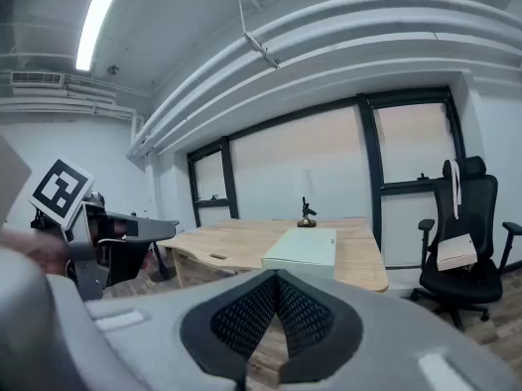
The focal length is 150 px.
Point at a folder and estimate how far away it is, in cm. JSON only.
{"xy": [303, 244], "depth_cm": 56.0}
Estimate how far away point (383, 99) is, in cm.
100.3
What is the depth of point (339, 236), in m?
0.710
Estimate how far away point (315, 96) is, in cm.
113.8
